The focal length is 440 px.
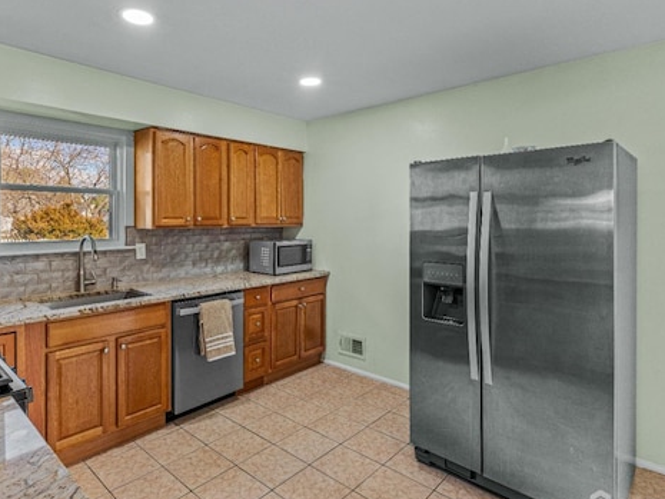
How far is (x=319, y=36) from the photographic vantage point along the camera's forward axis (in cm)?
231

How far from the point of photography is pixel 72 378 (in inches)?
93.4

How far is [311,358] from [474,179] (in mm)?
2444

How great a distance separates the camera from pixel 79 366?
2401 millimetres

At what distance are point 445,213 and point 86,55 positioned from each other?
2.28 metres

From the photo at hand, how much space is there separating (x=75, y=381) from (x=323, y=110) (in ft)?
9.32

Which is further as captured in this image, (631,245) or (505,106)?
(505,106)

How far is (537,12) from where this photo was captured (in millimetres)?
2151

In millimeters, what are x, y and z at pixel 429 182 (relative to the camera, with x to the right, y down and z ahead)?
(528, -377, 2484)

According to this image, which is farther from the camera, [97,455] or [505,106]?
[505,106]

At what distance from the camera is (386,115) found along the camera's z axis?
371cm

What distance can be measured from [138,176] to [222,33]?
145 centimetres

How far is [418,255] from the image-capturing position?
2.55 m

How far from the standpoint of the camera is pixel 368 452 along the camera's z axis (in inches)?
108

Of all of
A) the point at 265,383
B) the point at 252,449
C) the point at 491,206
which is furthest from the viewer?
the point at 265,383

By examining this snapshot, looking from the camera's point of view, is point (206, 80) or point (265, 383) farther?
point (265, 383)

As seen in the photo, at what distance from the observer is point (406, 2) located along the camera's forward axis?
1.99m

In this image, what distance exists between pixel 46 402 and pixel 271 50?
2.35 m

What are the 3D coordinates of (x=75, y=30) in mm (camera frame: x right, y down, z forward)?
(-1339, -1139, 2082)

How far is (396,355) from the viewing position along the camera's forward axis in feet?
12.4

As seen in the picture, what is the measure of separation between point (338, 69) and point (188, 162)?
133 cm

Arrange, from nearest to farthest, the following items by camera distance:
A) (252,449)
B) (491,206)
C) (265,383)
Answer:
(491,206) → (252,449) → (265,383)

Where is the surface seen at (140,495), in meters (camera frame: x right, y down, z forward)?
(-0.99, 1.26, 2.20)
